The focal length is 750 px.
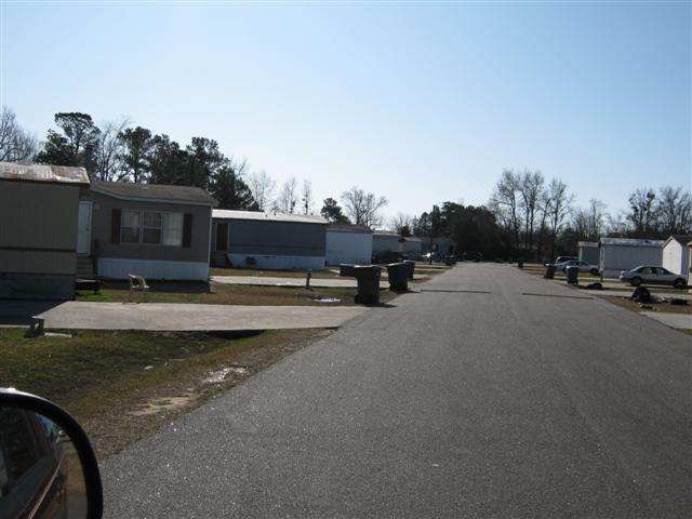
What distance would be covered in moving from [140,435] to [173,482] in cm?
155

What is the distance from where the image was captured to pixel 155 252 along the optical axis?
2900 centimetres

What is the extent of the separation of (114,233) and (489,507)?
25575mm

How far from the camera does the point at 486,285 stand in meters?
37.9

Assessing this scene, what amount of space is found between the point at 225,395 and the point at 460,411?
272cm

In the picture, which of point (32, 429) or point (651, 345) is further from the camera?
point (651, 345)

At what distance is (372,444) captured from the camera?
6660 mm

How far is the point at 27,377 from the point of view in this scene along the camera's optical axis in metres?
10.1

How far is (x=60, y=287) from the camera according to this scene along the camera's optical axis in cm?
1978

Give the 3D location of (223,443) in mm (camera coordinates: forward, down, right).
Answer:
(6562, 1610, -1072)

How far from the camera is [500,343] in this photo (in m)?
14.2

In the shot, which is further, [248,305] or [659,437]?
[248,305]

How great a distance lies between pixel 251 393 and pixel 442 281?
33.8 m

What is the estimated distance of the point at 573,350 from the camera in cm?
1355

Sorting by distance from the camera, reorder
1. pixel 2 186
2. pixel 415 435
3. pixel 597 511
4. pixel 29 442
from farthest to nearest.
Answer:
pixel 2 186 → pixel 415 435 → pixel 597 511 → pixel 29 442

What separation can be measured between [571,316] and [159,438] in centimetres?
1678

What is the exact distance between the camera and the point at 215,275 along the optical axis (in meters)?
36.7

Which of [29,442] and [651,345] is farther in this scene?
[651,345]

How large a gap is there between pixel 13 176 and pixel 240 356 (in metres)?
10.4

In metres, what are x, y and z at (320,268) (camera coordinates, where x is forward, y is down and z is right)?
(48.03, 0.59, -1.62)

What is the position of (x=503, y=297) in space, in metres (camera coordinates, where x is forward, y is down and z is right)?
(28.48, 1.46, 5.97)

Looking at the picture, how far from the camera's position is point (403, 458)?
626 cm

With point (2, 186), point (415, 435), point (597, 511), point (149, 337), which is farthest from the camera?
point (2, 186)
